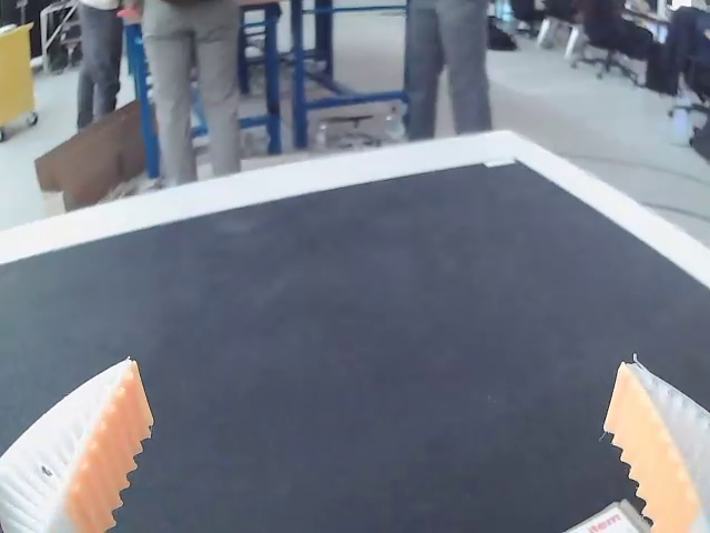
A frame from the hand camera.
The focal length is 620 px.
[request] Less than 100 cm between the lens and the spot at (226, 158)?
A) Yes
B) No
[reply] B
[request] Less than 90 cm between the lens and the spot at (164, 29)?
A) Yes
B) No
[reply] B
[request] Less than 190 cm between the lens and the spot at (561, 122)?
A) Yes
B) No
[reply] B
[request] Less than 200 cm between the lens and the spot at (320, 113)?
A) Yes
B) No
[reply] B
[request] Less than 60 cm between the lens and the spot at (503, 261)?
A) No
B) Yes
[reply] A
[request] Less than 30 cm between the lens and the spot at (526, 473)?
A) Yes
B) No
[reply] B
